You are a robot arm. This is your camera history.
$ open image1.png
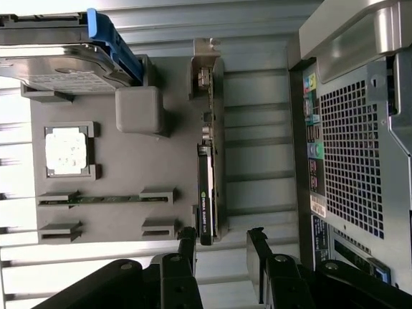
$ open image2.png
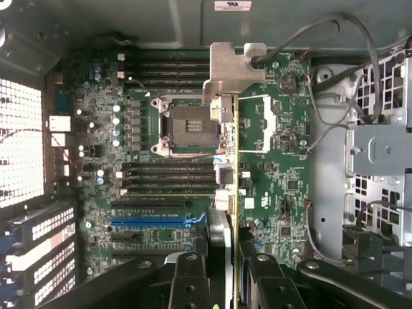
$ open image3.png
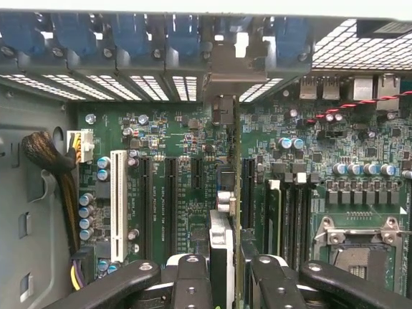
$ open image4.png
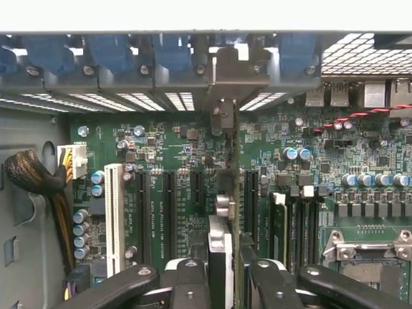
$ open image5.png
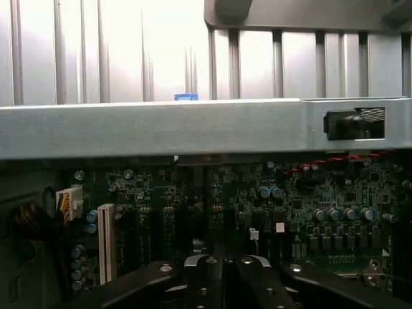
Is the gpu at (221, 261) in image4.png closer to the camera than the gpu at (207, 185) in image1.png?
Yep
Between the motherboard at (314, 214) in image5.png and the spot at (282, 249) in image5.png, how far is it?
About 4.0cm
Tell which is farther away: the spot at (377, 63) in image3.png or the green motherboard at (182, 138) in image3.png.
The green motherboard at (182, 138) in image3.png
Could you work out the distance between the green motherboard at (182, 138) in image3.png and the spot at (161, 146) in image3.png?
About 1.8cm
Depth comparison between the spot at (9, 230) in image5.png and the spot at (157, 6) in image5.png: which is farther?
The spot at (157, 6) in image5.png
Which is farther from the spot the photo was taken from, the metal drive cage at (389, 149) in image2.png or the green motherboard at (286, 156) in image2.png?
The green motherboard
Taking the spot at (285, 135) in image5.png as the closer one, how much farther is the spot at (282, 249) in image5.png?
About 14.9cm
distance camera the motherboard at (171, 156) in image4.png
About 21.3cm
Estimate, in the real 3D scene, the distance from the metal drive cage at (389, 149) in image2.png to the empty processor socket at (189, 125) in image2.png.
About 21.2cm
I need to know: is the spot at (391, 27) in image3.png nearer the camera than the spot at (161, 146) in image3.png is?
Yep
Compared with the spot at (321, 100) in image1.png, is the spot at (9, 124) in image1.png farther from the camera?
Yep
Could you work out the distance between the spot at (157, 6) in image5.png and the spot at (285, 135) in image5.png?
About 22.0cm
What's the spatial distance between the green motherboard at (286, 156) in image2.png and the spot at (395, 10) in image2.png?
About 17.8cm
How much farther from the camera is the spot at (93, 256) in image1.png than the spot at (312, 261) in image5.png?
9.4cm
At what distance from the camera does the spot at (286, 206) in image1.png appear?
About 32.9cm
